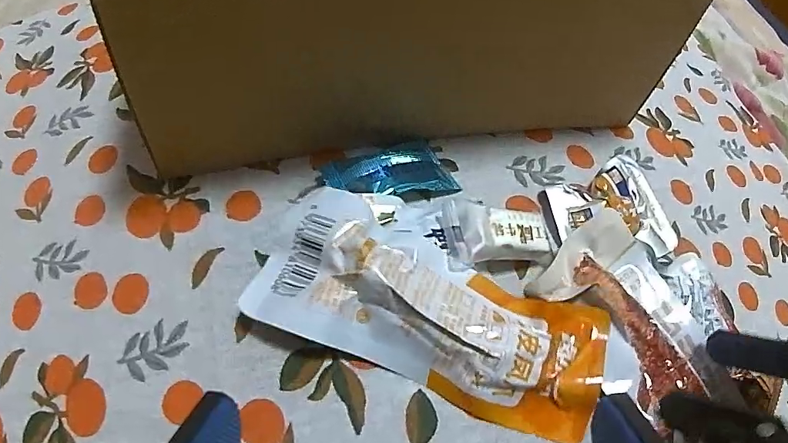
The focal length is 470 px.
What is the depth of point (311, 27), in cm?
17.2
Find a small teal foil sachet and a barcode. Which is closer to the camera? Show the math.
Small teal foil sachet: at (390, 172), depth: about 23.9 cm
Barcode: at (303, 254), depth: about 20.3 cm
Depths: 20.3 < 23.9
Closer to the camera: barcode
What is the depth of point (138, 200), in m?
0.22
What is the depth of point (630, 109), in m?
0.29
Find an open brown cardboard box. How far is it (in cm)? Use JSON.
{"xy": [393, 63], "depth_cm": 20.5}
